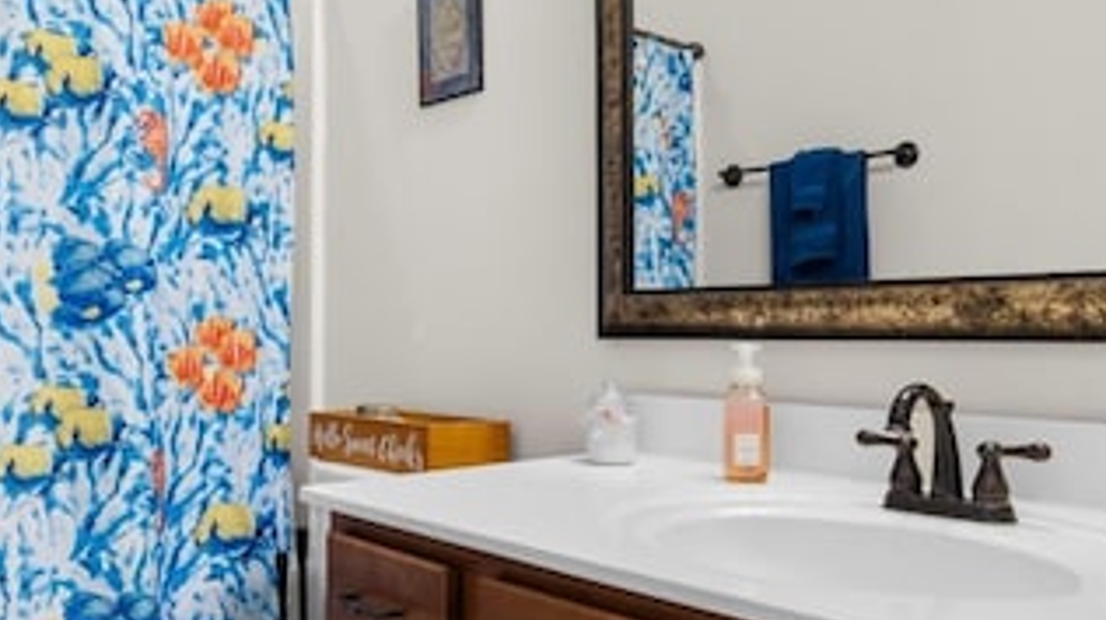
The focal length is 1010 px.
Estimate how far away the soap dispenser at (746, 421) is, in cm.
135.4
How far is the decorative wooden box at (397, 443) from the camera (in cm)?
183.1
